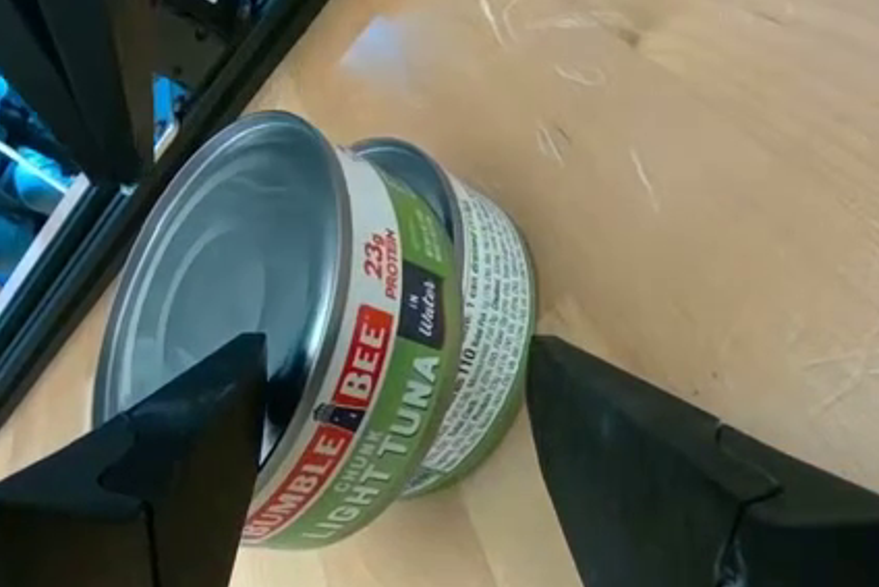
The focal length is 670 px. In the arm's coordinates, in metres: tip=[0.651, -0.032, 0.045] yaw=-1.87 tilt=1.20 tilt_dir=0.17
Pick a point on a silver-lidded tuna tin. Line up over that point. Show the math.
Silver-lidded tuna tin: at (318, 330)
Spot straight below the gripper: (403, 360)
Gap right in the image: about -0.001 m
Gap up in the image: about 0.000 m
Image right, in the arm's axes = (cos(yaw), sin(yaw)) = (cos(-1.87), sin(-1.87)) = (-0.295, -0.956)
Image up, in the arm's axes = (-sin(yaw), cos(yaw)) = (0.956, -0.295)
Move = gap right * image right + gap up * image up = -0.001 * (-0.295, -0.956) + 0.000 * (0.956, -0.295) = (0.000, 0.001) m
Goal = tip + move = (0.651, -0.032) + (0.000, 0.001) = (0.651, -0.031) m
Distance to move = sqrt(0.000^2 + 0.001^2) = 0.001 m
Lined up to begin with (within 0.02 m)? 0.001 < 0.02, so yes
